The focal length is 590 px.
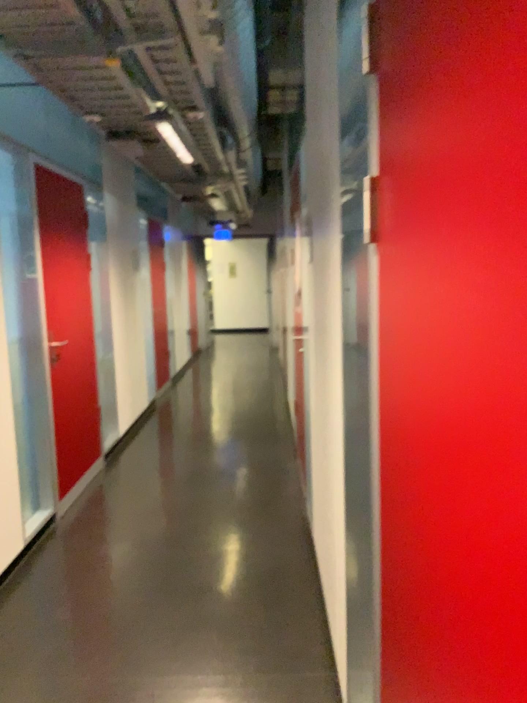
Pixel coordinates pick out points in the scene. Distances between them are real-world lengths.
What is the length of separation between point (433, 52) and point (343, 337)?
102 centimetres

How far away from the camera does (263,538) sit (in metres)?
3.21

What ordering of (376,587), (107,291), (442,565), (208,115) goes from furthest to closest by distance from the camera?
(107,291) > (208,115) > (376,587) > (442,565)

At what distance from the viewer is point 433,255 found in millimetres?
748

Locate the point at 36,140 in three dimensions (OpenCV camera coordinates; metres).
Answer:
(-1.23, -1.10, 3.21)

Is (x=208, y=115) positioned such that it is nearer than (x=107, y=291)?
Yes

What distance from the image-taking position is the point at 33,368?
338 cm

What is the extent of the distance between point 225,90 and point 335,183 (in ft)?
5.21

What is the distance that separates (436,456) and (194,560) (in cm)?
250

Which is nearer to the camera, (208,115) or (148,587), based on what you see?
(148,587)

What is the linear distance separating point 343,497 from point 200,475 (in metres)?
2.69

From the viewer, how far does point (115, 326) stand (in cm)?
482

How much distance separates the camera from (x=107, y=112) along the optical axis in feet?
10.6

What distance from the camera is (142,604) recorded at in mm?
2621

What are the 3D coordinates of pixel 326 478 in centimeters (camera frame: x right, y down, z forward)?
(26, 54, 239)

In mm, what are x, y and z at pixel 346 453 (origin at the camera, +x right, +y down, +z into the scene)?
(245, 321, 1736)

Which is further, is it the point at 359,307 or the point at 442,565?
the point at 359,307

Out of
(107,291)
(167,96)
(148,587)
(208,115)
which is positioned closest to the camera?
(148,587)

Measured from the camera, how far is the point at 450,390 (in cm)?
71

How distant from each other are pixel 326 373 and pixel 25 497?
71.3 inches

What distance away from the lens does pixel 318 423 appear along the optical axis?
2.49 meters

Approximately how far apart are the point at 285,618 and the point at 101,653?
0.74 metres

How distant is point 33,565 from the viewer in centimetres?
299
